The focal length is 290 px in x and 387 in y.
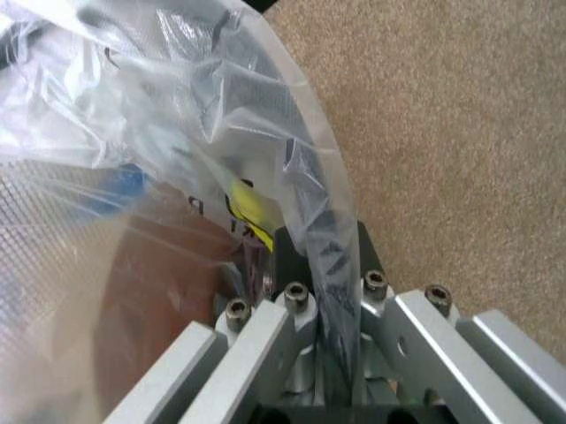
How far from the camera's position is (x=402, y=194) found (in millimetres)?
320

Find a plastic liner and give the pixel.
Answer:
(177, 116)

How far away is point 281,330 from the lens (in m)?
0.076

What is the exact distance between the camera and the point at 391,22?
1.141 feet

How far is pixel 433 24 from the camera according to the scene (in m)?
0.326

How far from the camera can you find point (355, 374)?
90 millimetres

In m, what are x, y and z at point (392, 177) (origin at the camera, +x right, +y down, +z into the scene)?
(0.128, -0.032, 0.327)

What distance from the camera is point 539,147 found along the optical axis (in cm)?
27.2

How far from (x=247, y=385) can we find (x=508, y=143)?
0.333 m

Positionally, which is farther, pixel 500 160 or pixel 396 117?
pixel 396 117

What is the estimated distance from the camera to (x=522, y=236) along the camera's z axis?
0.270m

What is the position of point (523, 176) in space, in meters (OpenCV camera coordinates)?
(0.235, -0.028, 0.274)

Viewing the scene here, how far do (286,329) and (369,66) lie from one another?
1.108ft

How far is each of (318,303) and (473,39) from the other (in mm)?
333

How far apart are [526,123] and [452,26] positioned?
0.111m

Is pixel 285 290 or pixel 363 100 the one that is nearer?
pixel 285 290

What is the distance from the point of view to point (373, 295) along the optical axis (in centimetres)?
9.1
